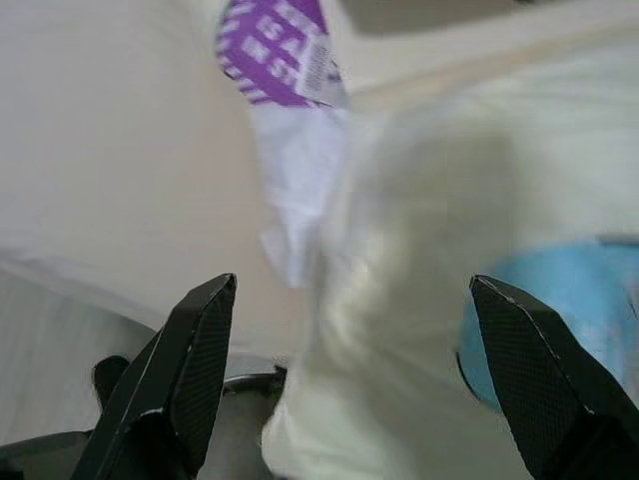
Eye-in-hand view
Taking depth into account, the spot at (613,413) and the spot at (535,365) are 17 mm apart.
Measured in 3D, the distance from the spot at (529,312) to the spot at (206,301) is 72 mm.
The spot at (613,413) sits 67 mm from the camera.
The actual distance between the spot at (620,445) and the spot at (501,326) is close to 34 mm.
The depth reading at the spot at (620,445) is 67 mm.
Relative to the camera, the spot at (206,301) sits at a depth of 93 mm.
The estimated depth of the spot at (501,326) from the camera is 99 mm.
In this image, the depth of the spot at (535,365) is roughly 83 mm.
